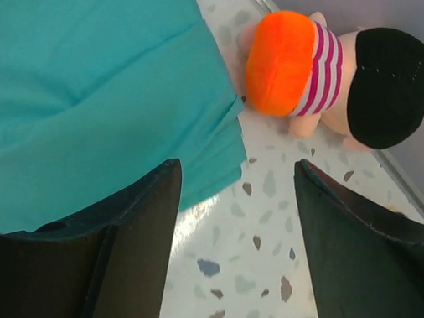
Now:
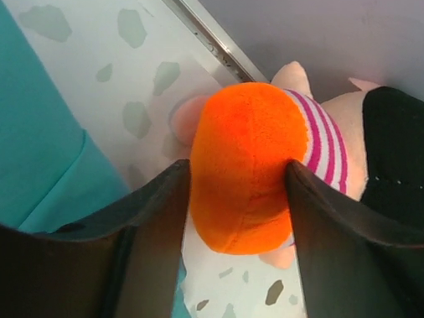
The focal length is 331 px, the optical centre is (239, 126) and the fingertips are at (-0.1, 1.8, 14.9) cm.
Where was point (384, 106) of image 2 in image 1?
[372, 33]
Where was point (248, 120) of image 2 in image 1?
[280, 27]
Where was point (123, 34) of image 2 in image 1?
out of view
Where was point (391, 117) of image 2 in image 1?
[374, 35]
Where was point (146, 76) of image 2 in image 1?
[231, 15]
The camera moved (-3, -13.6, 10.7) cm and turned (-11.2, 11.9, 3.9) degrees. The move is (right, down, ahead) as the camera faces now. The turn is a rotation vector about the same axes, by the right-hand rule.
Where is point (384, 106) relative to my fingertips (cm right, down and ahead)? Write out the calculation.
Same point in image 1: (372, 33)
Lens distortion: small
Without the rotation = (372, 33) rotated by (11.2, -11.9, -3.9) degrees = (295, -41)
Shift in y = -41 - 106 = -147 px
Pixels from centre = -41 - 126 = -167 px
Depth = (focal length * move down - pixels from centre * move ahead) / shift = (331 * (-13.6) - (-167) * 10.7) / (-147) = (-4501.6 - (-1786.9)) / (-147) = -2714.7 / (-147) = 18.5 cm
Right of the camera = (x - centre x) * depth / focal length = (384 - 239) * 18.5 / 331 = 8.1 cm
Down from the camera = (y - centre y) * depth / focal length = (106 - 126) * 18.5 / 331 = -1.1 cm
Offset = (right, down, depth) - fingertips = (8.1, -1.1, 18.5) - (-0.1, 1.8, 14.9) = (8.2, -2.9, 3.6) cm
Would the fingertips close on that exact spot? no
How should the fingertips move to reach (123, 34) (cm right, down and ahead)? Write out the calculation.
Same point in image 1: out of view, so can't triangulate
Estimated depth: about 16.5 cm
Right of the camera = (x - centre x) * depth / focal length = (123 - 239) * 16.5 / 331 = -5.8 cm
Down from the camera = (y - centre y) * depth / focal length = (34 - 126) * 16.5 / 331 = -4.6 cm
Offset = (right, down, depth) - fingertips = (-5.8, -4.6, 16.5) - (-0.1, 1.8, 14.9) = (-5.7, -6.4, 1.6) cm
Would the fingertips close on that exact spot? no
